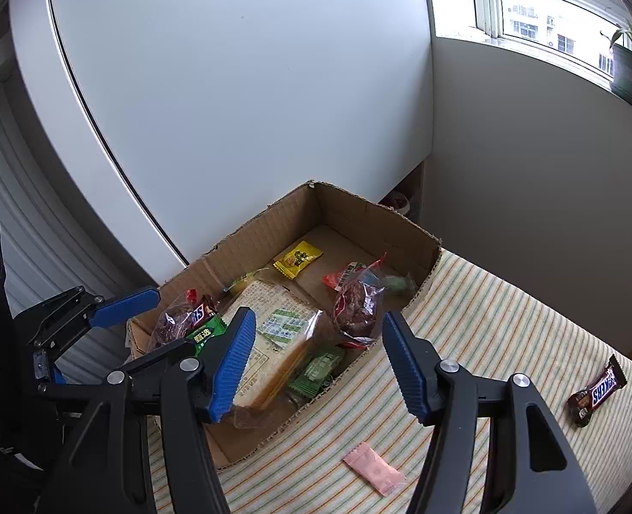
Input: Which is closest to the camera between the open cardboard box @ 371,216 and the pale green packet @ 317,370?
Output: The pale green packet
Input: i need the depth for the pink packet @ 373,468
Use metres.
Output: Approx. 0.148 m
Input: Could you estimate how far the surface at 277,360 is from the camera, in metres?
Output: Approx. 0.187 m
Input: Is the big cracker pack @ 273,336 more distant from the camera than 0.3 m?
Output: Nope
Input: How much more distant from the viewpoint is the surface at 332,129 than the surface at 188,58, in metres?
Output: Approx. 0.178 m
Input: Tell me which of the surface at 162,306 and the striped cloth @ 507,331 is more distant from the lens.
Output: The surface at 162,306
